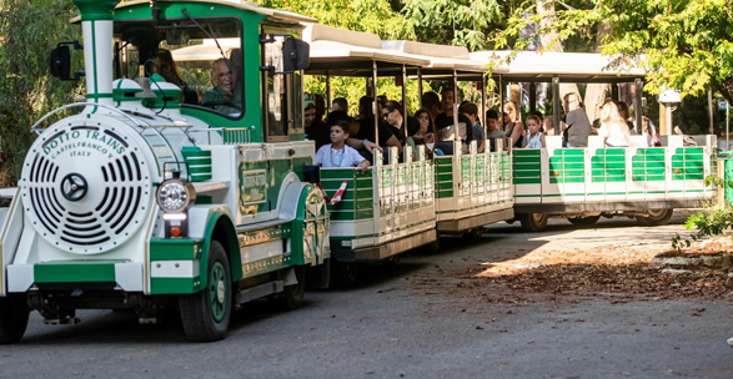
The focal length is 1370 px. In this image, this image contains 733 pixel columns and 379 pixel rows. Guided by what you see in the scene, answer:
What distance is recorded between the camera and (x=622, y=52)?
1690 cm

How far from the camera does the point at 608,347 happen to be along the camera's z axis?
32.3 feet

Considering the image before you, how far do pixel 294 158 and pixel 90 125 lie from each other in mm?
2934

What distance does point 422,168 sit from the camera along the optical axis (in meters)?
16.8

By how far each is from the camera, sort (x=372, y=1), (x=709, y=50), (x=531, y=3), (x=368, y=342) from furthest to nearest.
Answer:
(x=372, y=1) → (x=531, y=3) → (x=709, y=50) → (x=368, y=342)

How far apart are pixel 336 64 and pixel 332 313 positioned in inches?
168

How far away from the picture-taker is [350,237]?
14162mm

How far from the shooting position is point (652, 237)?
20.0 m

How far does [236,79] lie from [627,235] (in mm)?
10392

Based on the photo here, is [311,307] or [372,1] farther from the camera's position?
[372,1]

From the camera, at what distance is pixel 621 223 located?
2389cm

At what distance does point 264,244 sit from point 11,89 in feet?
42.7

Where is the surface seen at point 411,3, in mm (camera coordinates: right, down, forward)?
(1040, -4319, 31637)

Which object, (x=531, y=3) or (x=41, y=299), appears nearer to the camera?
(x=41, y=299)

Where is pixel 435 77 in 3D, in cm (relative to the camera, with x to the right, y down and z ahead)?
(101, -164, 2013)

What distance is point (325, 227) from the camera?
13.2m

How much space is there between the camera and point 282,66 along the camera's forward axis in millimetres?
12113

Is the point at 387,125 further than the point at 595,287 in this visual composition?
Yes

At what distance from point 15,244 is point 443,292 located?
192 inches

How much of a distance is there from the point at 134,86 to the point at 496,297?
420 centimetres

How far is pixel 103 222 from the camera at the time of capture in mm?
10157

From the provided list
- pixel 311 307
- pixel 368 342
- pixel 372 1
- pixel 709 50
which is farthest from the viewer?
pixel 372 1

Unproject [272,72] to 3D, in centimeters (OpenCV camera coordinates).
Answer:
(-84, -104, 1221)
